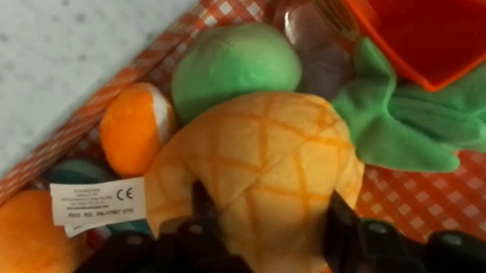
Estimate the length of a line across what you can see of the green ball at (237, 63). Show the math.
Physical size ≈ 5.8 cm
Edges: (171, 84), (291, 47)
Size in pixels = √((291 - 171)² + (84 - 47)²) = 126 px
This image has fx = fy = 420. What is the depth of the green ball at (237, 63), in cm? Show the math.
Distance = focal length × physical size / size in pixels = 420 × 5.8 / 126 = 19.3 cm
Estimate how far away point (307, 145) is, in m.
0.146
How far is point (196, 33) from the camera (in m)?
0.226
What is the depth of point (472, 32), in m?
0.154
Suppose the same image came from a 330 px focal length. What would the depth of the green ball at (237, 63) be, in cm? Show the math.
Distance = focal length × physical size / size in pixels = 330 × 5.8 / 126 = 15.2 cm
